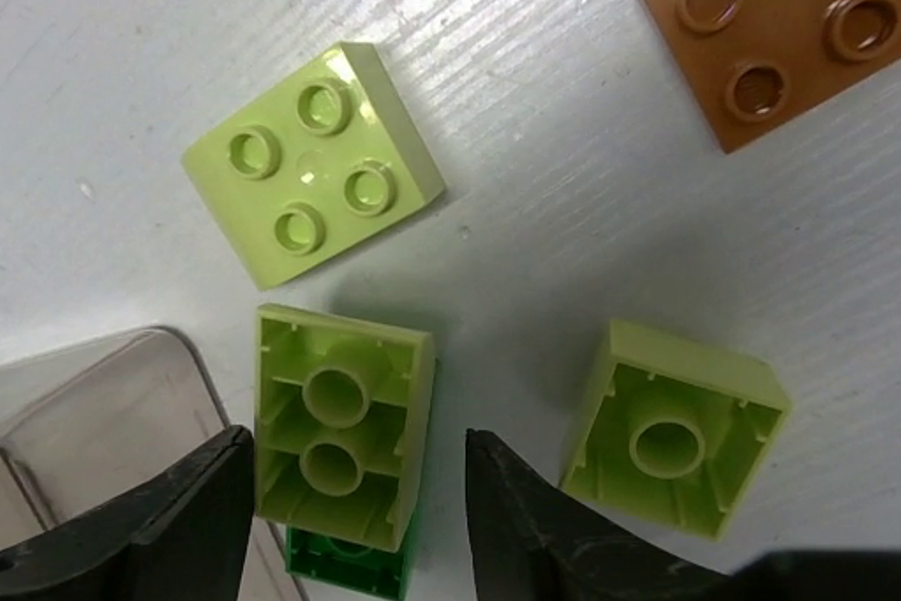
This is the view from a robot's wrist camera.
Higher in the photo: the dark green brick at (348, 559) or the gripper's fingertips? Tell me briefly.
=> In the photo, the gripper's fingertips appear higher than the dark green brick at (348, 559).
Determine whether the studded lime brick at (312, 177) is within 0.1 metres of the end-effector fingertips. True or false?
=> True.
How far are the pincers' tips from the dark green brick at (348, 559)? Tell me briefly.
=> 0.042 metres from the fingertips.
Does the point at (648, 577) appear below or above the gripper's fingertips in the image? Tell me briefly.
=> In the image, the point at (648, 577) is below the gripper's fingertips.
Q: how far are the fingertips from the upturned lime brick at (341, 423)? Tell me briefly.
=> Around 0.019 metres to the upturned lime brick at (341, 423).
